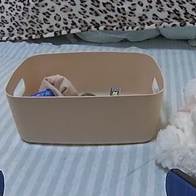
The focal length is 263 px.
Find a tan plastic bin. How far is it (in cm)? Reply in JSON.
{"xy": [87, 120], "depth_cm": 45.9}
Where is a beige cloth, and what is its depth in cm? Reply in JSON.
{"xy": [60, 85], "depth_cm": 57.4}
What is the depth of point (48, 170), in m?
0.447
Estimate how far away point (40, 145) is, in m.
0.504
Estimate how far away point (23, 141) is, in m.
0.515
